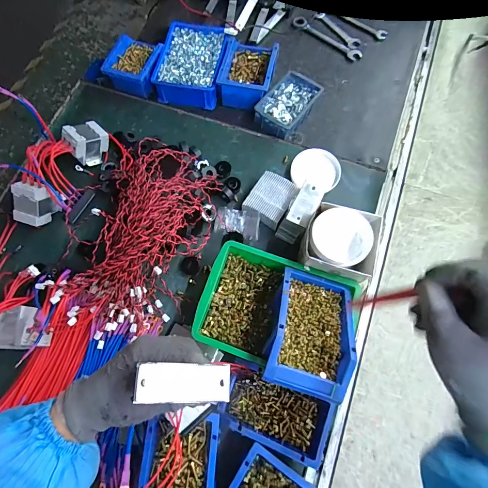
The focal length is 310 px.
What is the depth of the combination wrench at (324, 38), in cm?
80.6
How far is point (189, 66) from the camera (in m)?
0.73
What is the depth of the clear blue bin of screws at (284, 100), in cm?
71.5
